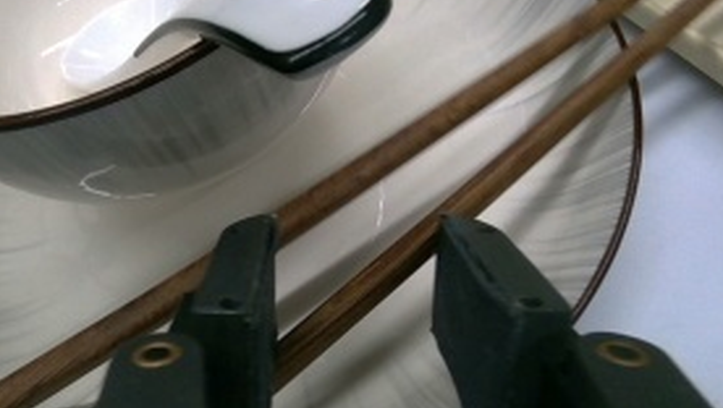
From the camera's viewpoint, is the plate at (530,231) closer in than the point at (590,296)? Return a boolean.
false
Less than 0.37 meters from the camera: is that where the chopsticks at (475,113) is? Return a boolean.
true
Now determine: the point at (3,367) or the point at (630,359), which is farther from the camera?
the point at (3,367)
